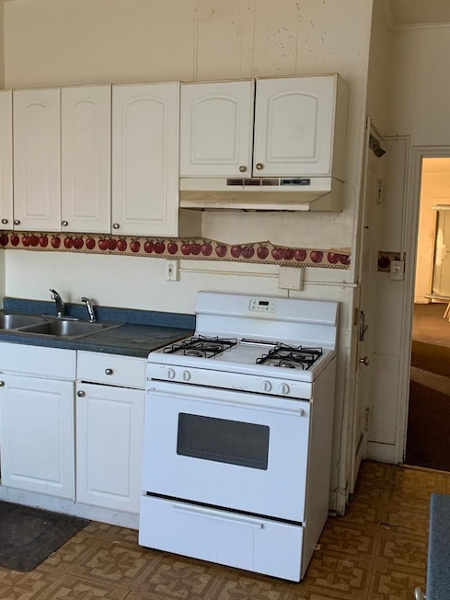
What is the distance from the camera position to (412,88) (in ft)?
11.7

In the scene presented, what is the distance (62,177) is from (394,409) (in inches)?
93.5

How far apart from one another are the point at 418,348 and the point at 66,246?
4.88m

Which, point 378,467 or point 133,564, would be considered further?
point 378,467

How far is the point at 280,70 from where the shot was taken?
9.88 feet

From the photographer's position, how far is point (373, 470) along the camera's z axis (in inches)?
146

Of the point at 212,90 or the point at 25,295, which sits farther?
the point at 25,295

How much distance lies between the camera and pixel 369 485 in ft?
11.5

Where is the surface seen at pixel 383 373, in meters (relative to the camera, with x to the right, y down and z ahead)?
(0.98, 0.45, 3.81)

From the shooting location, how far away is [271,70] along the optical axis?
302 centimetres

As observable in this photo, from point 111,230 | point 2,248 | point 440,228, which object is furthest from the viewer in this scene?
point 440,228

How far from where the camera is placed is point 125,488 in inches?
113

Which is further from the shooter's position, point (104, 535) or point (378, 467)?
point (378, 467)

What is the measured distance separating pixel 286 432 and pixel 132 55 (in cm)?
214

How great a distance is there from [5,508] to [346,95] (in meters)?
2.60

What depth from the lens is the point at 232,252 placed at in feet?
10.5

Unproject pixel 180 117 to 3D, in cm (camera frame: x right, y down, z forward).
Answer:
(-21, -86, 290)

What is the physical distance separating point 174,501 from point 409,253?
6.59 feet

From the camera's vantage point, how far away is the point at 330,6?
2891mm

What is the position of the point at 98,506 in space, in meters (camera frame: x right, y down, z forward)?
(-0.60, 0.98, 2.97)

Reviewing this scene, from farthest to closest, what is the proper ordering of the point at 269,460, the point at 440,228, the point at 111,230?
the point at 440,228 > the point at 111,230 > the point at 269,460

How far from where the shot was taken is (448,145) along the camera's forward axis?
11.7ft

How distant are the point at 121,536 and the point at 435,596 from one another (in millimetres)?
2111
